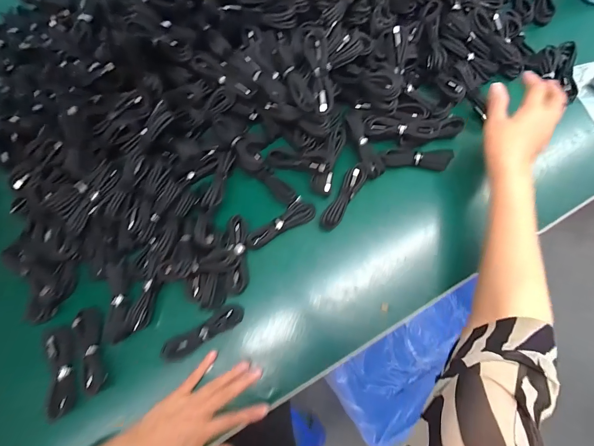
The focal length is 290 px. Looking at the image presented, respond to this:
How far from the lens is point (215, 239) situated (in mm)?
421

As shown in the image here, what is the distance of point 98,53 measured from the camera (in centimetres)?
46.3

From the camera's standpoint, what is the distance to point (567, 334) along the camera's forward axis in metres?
1.444

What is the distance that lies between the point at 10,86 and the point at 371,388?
1.232m

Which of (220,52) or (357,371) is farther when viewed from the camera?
(357,371)

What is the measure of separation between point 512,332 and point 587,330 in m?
1.607

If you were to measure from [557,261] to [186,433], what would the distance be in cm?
174.1

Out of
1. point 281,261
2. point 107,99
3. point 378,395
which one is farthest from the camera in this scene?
point 378,395

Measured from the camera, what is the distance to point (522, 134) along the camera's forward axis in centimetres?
36.4

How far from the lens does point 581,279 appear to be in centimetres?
135.4

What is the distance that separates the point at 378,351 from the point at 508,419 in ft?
2.850

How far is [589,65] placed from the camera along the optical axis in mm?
523

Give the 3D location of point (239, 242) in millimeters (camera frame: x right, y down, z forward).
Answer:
(-85, 29, 434)

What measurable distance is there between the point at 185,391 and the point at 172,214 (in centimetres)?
24.2

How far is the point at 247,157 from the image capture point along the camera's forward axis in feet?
1.456

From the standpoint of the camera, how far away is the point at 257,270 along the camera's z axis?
0.767m

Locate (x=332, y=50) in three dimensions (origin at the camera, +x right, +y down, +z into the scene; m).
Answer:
(0.052, -0.255, 0.433)

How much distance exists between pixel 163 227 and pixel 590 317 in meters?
1.848

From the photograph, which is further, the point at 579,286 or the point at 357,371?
the point at 579,286

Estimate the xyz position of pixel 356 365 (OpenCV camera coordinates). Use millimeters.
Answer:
(212, 508, 1042)

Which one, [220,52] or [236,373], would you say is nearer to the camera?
[236,373]

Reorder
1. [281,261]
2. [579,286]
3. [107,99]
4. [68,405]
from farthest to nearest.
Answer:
[579,286] → [281,261] → [107,99] → [68,405]

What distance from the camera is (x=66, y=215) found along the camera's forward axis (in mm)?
395
